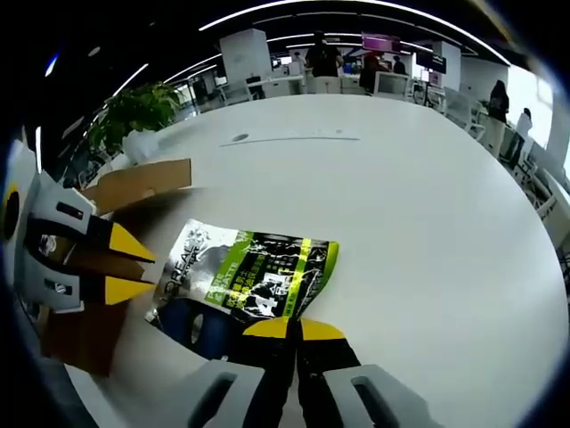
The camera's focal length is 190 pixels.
The white table seen at (x=427, y=205) is how far from the camera? No need to be exact. Answer in a sentence.
It's about 18cm away.
Depth of the spot at (x=232, y=100) from the viewer? No need to be exact. Answer in a sentence.
I'd say 247cm.
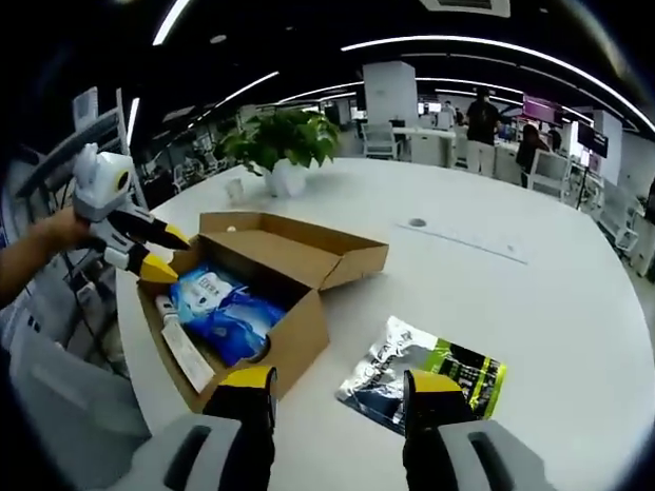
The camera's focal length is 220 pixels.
The green-and-silver foil pouch seen at (x=397, y=351) is how far from the camera? No need to be exact. Answer in a sentence.
It's about 22cm away.
Depth of the spot at (x=204, y=264) from the viewer? No need to be exact. Answer in a sentence.
I'd say 38cm.
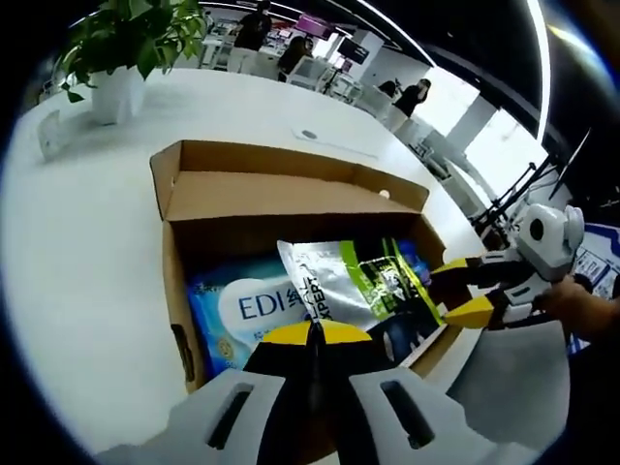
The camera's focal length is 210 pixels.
The spot at (x=421, y=297) is how far from the camera? No need to be exact. Answer in a sentence.
It's about 18cm away.
Depth of the blue pack seen at (x=246, y=310) from the viewer? No need to be exact. Answer in a sentence.
I'd say 15cm.
